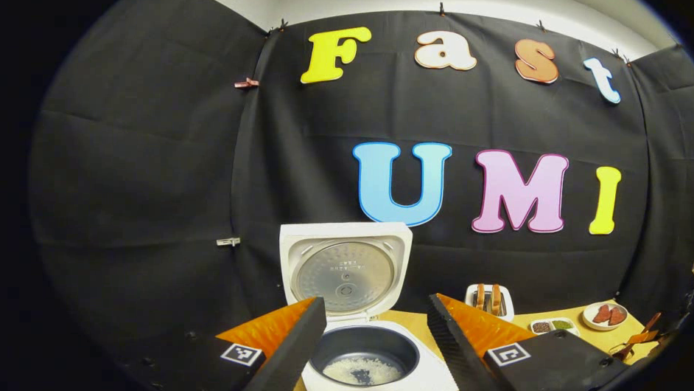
the spot at (x=334, y=228) distance to camera:
39 cm
distance the spot at (x=334, y=228) to the spot at (x=372, y=88):
66 cm
front-most of the spot at (x=552, y=159), the spot at (x=212, y=150):
The spot at (x=552, y=159)
the spot at (x=570, y=189) ↔ the spot at (x=552, y=159) distance:
15 cm
lens-to-spot at (x=570, y=189) distance:
55 cm
estimated 3D distance, the spot at (x=480, y=206) to the spot at (x=416, y=316):
48 cm
